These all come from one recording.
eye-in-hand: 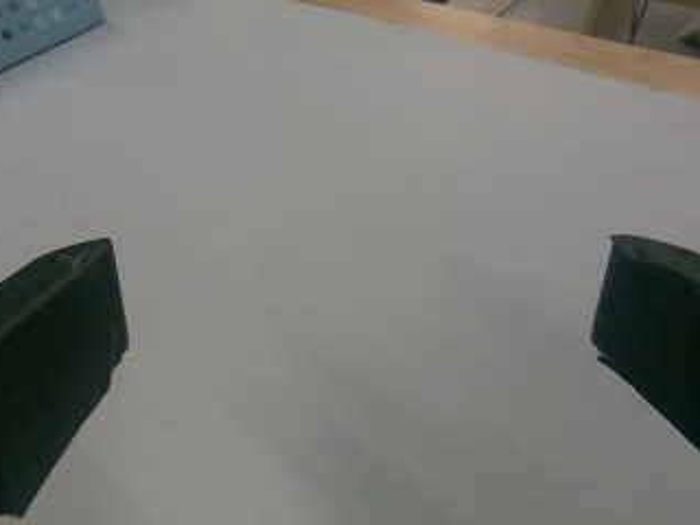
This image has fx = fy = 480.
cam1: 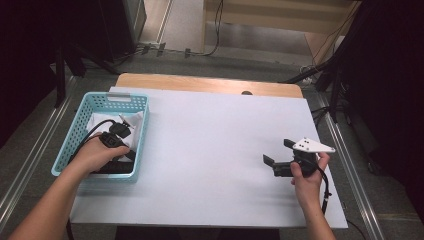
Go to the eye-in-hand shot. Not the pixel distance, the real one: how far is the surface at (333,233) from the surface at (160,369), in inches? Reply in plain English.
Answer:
My estimate is 4 inches.
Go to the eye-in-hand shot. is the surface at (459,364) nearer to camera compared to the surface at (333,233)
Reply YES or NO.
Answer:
YES
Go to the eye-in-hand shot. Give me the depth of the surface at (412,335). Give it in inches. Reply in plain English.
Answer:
Its depth is about 8 inches.
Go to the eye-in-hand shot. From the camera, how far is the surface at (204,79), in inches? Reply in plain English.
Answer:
13 inches.
